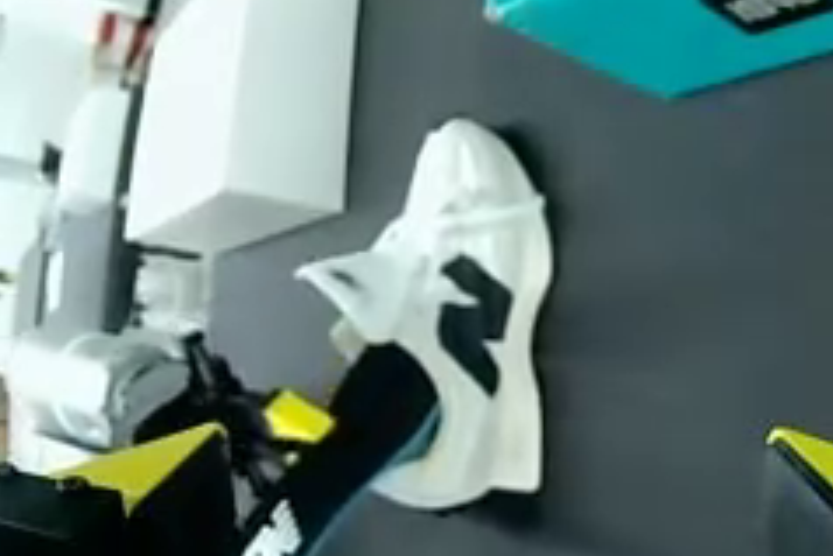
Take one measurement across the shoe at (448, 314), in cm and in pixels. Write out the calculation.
Actual size ≈ 22.1 cm
Edge pixels: (406, 202), (514, 490)
Size in the image = sqrt((514 - 406)^2 + (490 - 202)^2) = 308 px
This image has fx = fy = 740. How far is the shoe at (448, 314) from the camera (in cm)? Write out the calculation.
Depth = focal length * actual size / size in the image = 740 * 22.1 / 308 = 53.1 cm
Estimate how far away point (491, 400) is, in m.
0.490
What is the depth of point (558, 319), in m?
0.513
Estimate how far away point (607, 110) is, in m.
0.520
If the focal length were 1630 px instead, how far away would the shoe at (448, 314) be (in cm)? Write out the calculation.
Depth = focal length * actual size / size in the image = 1630 * 22.1 / 308 = 117.0 cm
